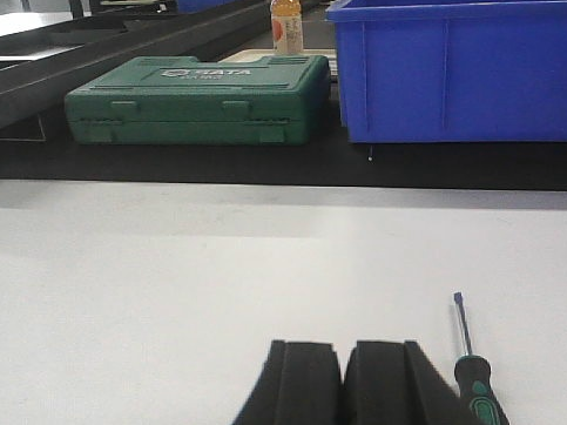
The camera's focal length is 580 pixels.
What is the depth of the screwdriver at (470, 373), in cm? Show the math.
Actual size ≈ 2.6 cm
Opposite edges: (455, 379), (490, 368)
Apparent size = sqrt((490 - 455)^2 + (379 - 368)^2) = 37 px
Distance from the camera = focal length * actual size / apparent size = 580 * 2.6 / 37 = 40.8 cm
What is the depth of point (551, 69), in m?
0.705
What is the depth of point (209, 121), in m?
0.792
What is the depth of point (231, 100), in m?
0.776
